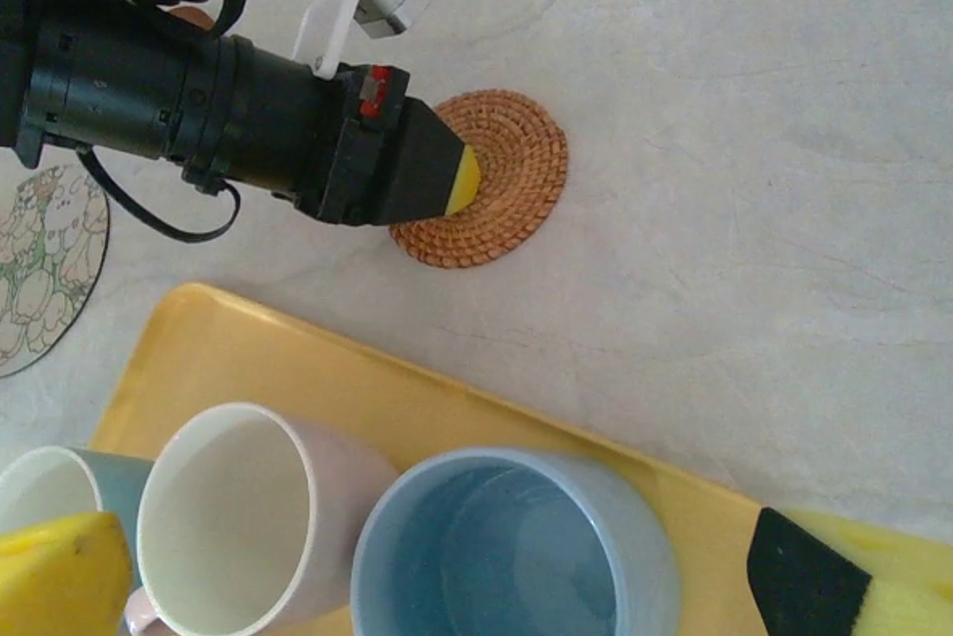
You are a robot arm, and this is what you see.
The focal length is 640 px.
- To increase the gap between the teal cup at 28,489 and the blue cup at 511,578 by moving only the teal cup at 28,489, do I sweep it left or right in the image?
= left
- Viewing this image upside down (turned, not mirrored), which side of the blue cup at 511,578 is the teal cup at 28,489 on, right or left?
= right
